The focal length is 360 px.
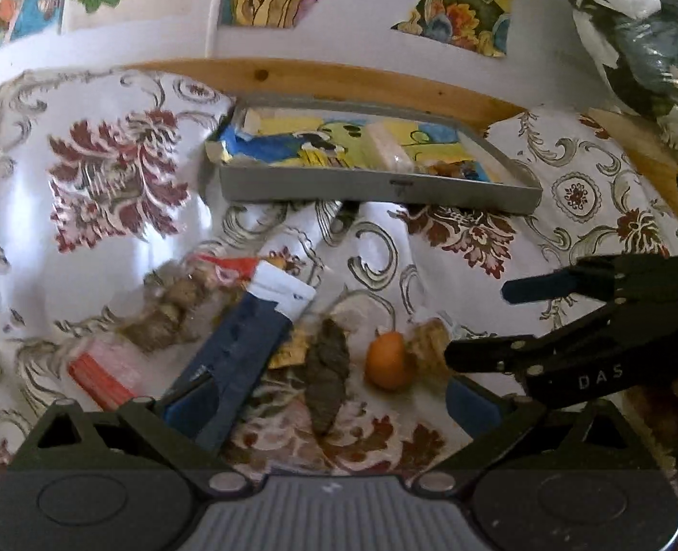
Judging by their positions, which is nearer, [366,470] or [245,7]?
[366,470]

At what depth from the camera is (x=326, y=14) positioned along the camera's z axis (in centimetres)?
47.3

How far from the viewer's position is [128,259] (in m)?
0.230

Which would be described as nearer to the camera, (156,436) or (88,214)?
(156,436)

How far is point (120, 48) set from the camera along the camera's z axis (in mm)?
426

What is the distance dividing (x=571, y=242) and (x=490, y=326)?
18.1 centimetres

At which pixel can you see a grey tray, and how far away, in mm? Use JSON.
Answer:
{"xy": [378, 189], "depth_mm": 325}

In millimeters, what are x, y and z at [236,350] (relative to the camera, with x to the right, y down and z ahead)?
(-56, 41, 188)

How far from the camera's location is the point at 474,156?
48.4 centimetres

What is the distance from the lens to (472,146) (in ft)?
1.613

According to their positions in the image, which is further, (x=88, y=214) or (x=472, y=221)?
(x=472, y=221)

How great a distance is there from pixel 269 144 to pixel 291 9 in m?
0.280

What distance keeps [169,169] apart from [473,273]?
0.293 m

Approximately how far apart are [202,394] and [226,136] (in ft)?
0.979

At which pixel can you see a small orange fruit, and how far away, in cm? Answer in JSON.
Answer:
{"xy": [385, 360], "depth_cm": 21.5}

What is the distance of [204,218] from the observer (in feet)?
1.011

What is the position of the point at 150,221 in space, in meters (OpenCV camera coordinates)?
(-0.155, -0.046, 0.262)

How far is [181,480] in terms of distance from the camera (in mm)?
54

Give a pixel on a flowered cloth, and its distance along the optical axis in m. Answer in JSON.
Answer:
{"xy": [104, 189], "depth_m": 0.246}

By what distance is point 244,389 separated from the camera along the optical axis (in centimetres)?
17.5

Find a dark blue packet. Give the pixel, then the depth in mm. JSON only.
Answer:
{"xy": [234, 357], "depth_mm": 184}

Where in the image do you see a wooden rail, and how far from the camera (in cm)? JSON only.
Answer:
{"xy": [330, 76], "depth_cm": 47.4}
